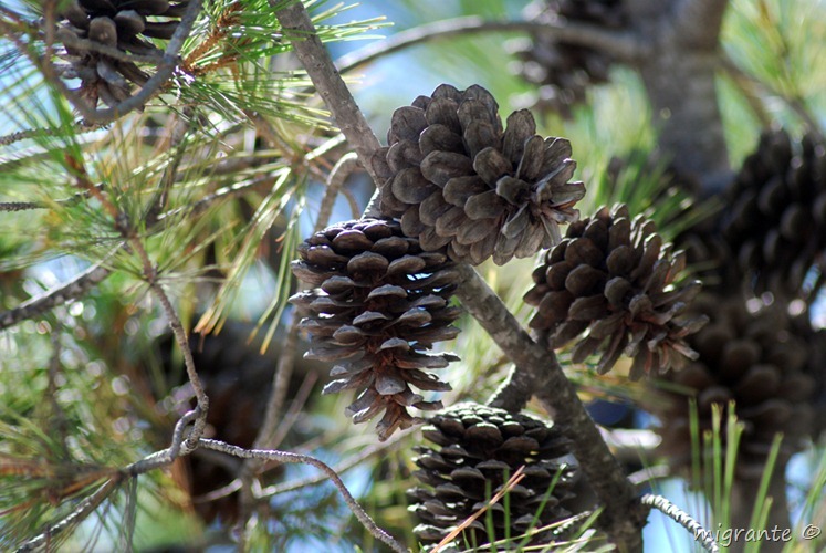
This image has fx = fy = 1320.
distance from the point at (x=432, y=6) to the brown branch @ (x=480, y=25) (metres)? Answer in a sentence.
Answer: Between the point at (x=432, y=6) and the brown branch @ (x=480, y=25), the distance is 0.308 m.
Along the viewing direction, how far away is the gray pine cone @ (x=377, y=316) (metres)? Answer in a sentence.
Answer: The gray pine cone @ (x=377, y=316) appears at a camera distance of 0.471 m.
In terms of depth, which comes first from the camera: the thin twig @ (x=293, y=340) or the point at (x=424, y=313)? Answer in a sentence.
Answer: Between the thin twig @ (x=293, y=340) and the point at (x=424, y=313), the one that comes first in depth is the point at (x=424, y=313).
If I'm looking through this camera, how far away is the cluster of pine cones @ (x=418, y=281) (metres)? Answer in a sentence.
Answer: The depth at the cluster of pine cones @ (x=418, y=281) is 0.484 m.
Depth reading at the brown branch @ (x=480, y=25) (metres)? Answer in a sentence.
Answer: Along the camera's viewing axis, the brown branch @ (x=480, y=25) is 0.739 m out.
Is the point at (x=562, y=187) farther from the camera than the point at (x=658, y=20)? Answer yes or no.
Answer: No.
